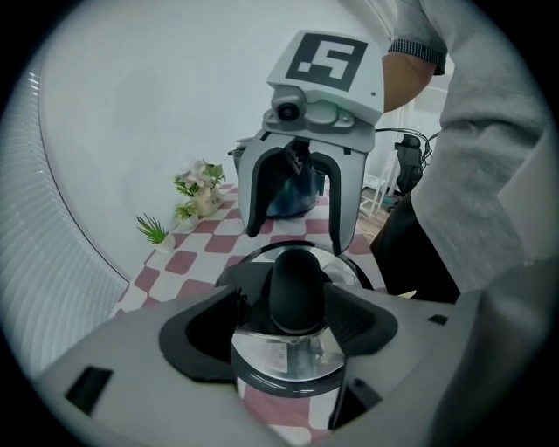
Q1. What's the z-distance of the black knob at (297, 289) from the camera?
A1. 4.7 in.

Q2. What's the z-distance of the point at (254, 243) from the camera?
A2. 12.3 in.

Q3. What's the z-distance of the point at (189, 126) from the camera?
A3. 17.9 in.

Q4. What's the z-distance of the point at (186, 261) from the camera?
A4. 10.9 in.

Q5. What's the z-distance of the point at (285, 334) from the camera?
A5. 4.7 in.

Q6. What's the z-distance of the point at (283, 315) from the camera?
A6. 4.1 in.

